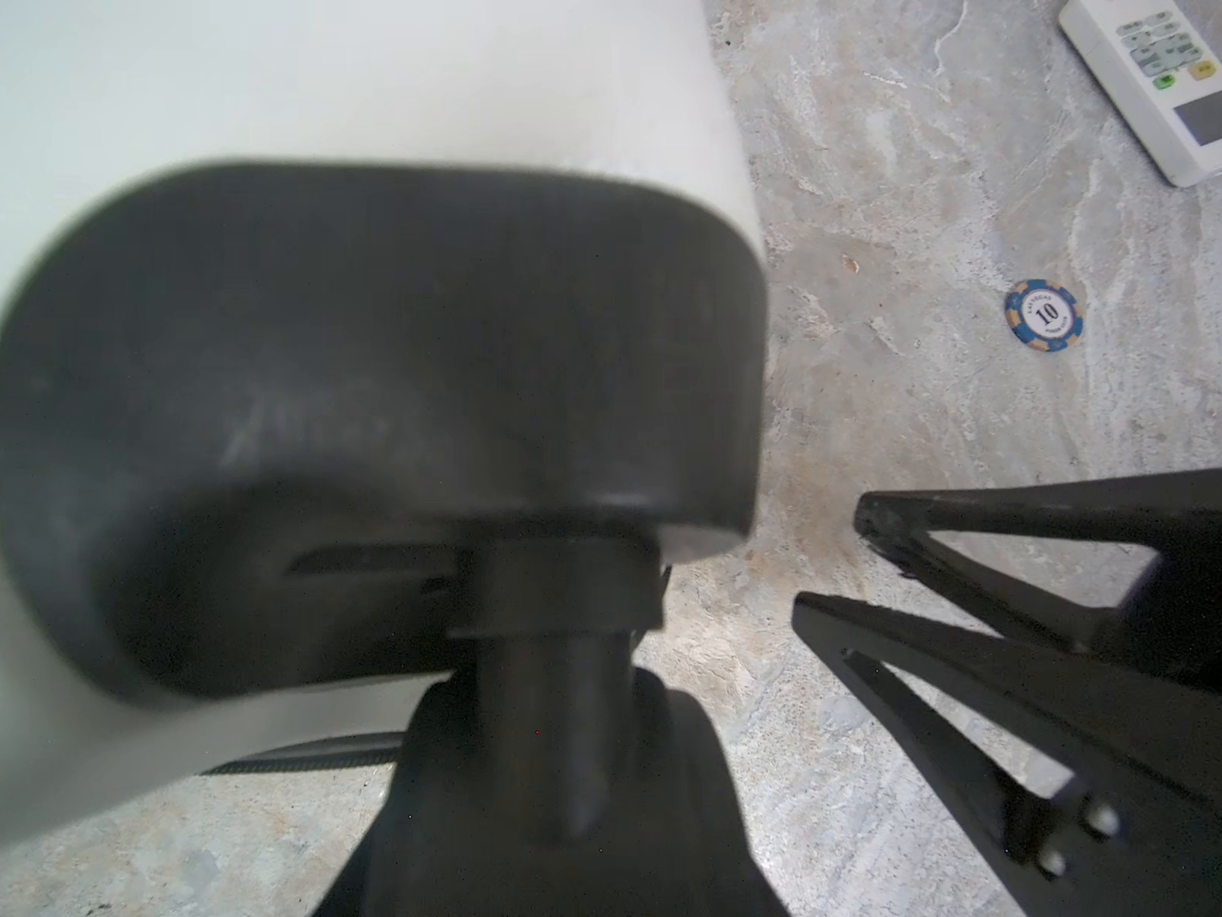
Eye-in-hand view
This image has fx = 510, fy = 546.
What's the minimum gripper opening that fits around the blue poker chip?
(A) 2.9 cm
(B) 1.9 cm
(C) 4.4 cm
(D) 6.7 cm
(C) 4.4 cm

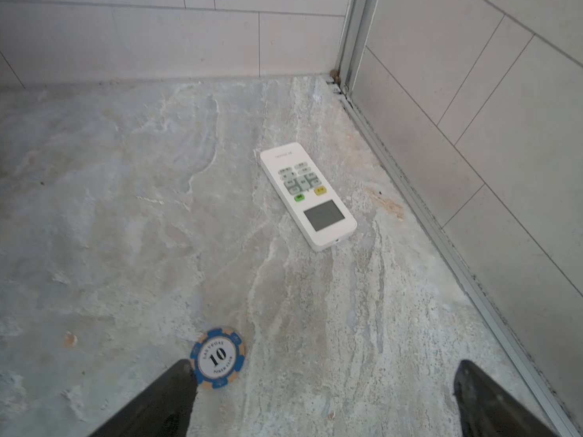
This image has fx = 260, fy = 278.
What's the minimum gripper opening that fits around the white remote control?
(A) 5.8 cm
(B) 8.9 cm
(A) 5.8 cm

